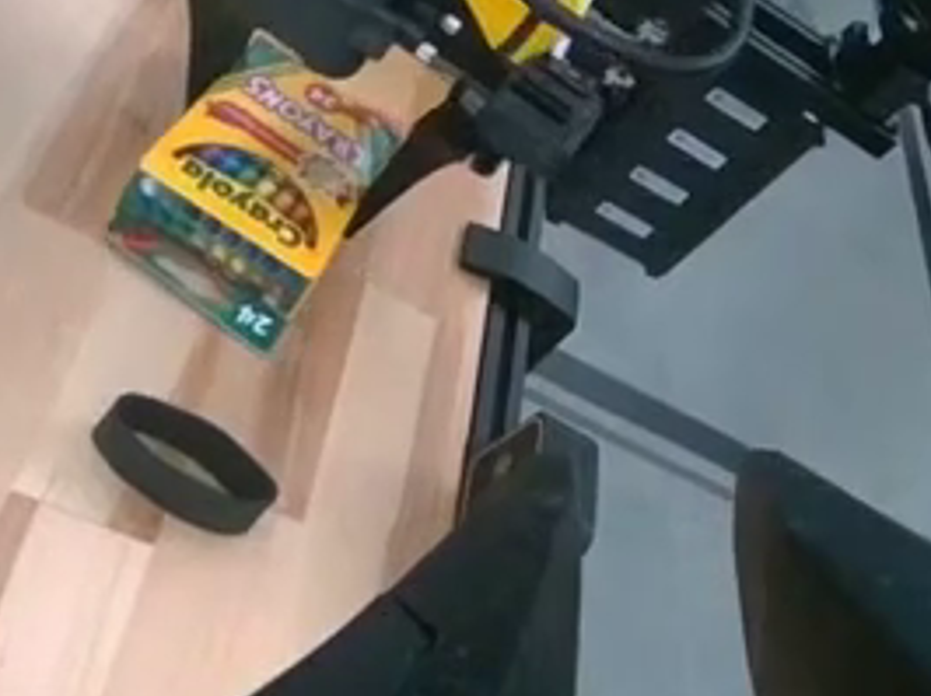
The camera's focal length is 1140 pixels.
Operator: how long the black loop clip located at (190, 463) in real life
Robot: 56 millimeters
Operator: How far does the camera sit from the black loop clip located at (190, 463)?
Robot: 359 millimeters
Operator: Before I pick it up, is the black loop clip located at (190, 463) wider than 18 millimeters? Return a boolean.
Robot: true
